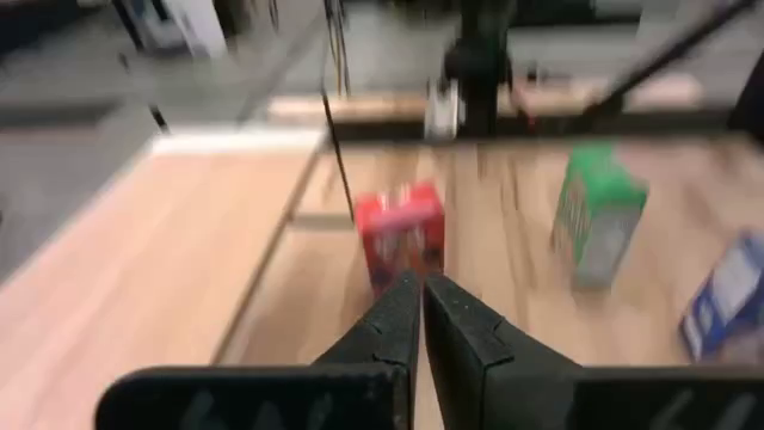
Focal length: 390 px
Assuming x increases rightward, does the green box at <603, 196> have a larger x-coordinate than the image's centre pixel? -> yes
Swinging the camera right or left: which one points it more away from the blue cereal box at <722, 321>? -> left
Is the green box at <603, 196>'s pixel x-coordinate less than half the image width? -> no
